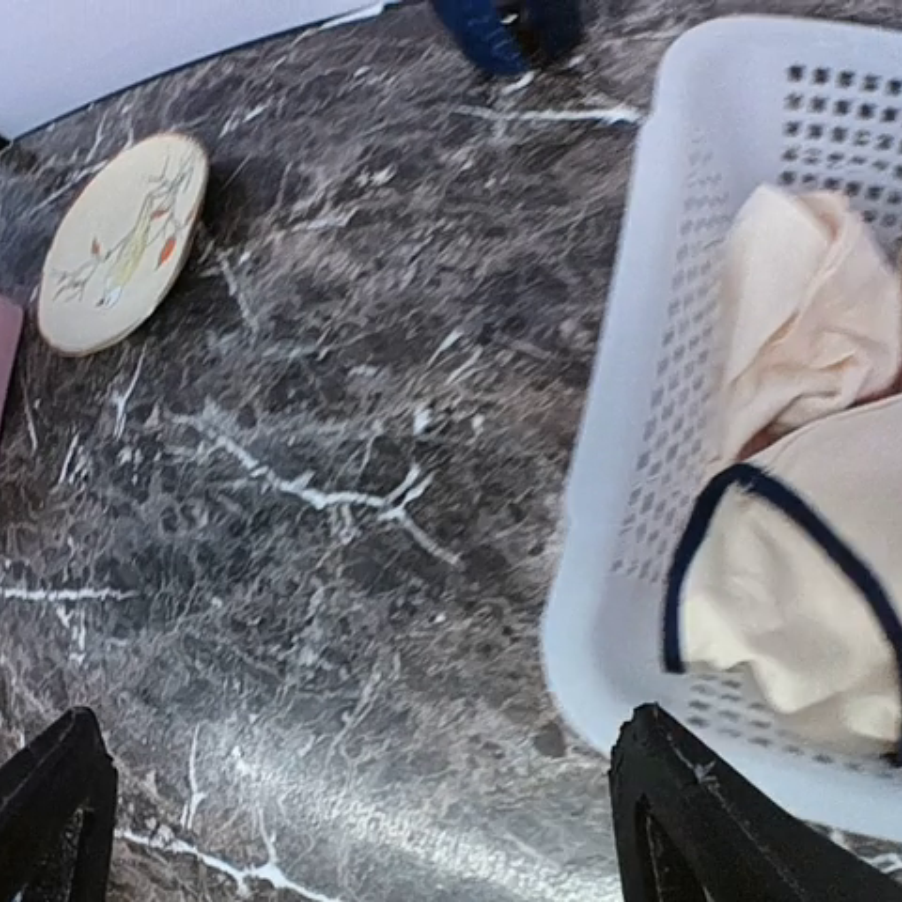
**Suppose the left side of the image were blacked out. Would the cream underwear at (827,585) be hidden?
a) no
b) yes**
a

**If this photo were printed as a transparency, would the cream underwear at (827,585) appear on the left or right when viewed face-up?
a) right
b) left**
a

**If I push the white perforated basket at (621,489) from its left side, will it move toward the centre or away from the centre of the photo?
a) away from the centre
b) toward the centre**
a

